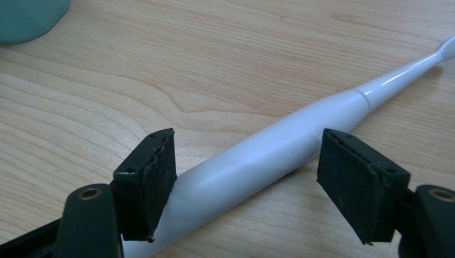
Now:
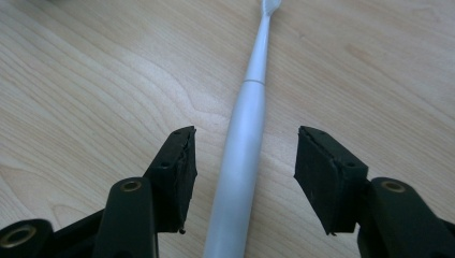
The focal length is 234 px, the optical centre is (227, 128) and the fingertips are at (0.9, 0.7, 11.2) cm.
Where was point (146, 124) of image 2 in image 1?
[124, 142]
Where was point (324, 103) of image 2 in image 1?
[331, 70]
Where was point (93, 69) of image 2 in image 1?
[57, 99]
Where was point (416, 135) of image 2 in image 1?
out of view
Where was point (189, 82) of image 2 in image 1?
[170, 85]
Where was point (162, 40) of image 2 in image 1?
[134, 54]
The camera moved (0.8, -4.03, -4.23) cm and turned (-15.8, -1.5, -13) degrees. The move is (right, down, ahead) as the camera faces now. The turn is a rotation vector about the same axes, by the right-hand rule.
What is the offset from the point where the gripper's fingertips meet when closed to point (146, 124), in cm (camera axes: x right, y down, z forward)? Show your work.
Match in image 1: (124, 142)
Lens distortion: small
Corrected for the turn = (124, 142) rotated by (15.8, 1.5, 13) degrees = (135, 54)
Disparity in y = 54 - 124 = -70 px
Pixels from centre = 54 - 128 = -74 px
Depth = (focal length · move down - pixels from centre · move ahead) / disparity = (234 · (-4.03) - (-74) · (-4.23)) / (-70) = (-943.02 - 313.02) / (-70) = -1256.04 / (-70) = 17.9 cm
Right of the camera = (x - centre x) · depth / focal length = (146 - 227) · 17.9 / 234 = -6.2 cm
Down from the camera = (y - centre y) · depth / focal length = (124 - 128) · 17.9 / 234 = -0.3 cm
Offset = (right, down, depth) - fingertips = (-6.2, -0.3, 17.9) - (0.9, 0.7, 11.2) = (-7.1, -1.0, 6.7) cm
If I closed now, would that point be between the fingertips? no
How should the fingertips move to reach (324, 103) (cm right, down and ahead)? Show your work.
Match in image 1: (331, 70)
Lens distortion: small
Corrected for the turn = (331, 70) rotated by (15.8, 1.5, 13) degrees = (369, 24)
Disparity in y = 24 - 103 = -79 px
Pixels from centre = 24 - 128 = -104 px
Depth = (focal length · move down - pixels from centre · move ahead) / disparity = (234 · (-4.03) - (-104) · (-4.23)) / (-79) = (-943.02 - 439.92) / (-79) = -1382.94 / (-79) = 17.5 cm
Right of the camera = (x - centre x) · depth / focal length = (324 - 227) · 17.5 / 234 = 7.3 cm
Down from the camera = (y - centre y) · depth / focal length = (103 - 128) · 17.5 / 234 = -1.9 cm
Offset = (right, down, depth) - fingertips = (7.3, -1.9, 17.5) - (0.9, 0.7, 11.2) = (6.4, -2.6, 6.3) cm
If I closed now, would that point be between the fingertips? no
